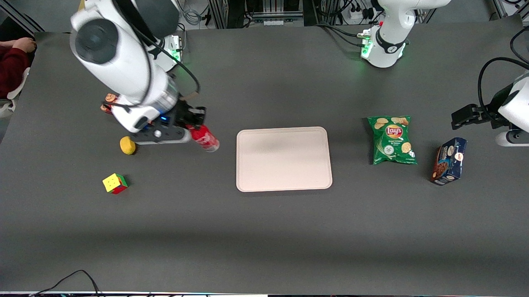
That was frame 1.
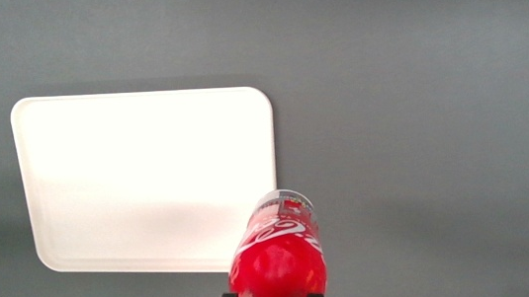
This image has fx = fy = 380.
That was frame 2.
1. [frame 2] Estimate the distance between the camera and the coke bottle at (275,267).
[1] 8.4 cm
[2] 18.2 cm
2
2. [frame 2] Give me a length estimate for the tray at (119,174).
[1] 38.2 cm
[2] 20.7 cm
1
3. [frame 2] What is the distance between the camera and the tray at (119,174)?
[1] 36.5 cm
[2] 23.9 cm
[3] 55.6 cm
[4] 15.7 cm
3
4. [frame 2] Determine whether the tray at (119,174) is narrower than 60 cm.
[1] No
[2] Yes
2
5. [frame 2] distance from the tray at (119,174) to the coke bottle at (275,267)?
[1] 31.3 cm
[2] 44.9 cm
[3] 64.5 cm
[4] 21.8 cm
2
